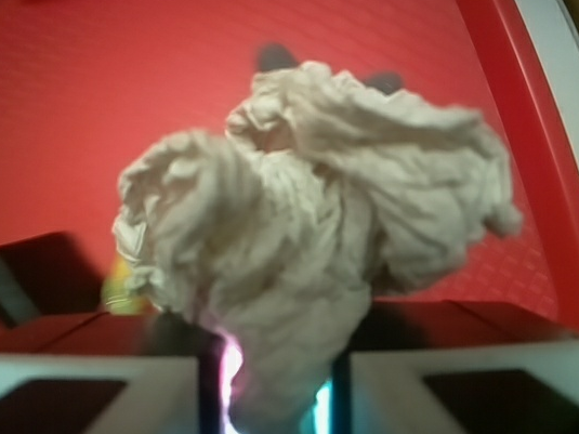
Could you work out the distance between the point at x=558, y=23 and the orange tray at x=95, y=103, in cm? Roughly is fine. 23
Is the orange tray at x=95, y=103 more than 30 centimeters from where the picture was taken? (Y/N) N
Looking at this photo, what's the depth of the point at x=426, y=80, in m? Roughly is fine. 0.17
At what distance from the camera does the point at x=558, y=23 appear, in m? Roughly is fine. 0.16
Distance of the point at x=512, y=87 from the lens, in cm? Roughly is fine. 16
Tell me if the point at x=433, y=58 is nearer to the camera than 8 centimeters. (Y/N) N
